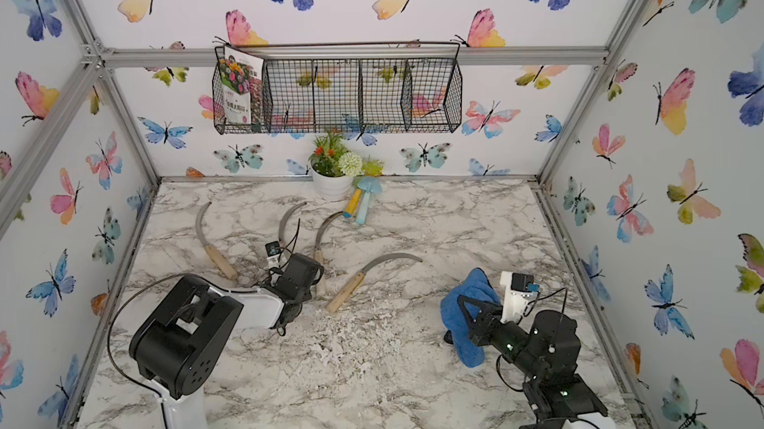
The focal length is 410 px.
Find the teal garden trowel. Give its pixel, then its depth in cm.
(369, 184), 119.1 cm
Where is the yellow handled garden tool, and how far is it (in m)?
(353, 201), 1.152 m
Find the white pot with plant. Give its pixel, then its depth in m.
(334, 168), 1.075 m
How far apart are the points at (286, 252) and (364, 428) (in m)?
0.383
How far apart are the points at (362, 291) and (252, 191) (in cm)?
45.3
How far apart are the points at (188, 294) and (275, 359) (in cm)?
41.8
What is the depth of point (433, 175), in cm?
126.4
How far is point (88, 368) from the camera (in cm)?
92.8
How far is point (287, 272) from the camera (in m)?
0.789
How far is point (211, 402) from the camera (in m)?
0.839
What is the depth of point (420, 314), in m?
0.956
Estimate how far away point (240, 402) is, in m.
0.837
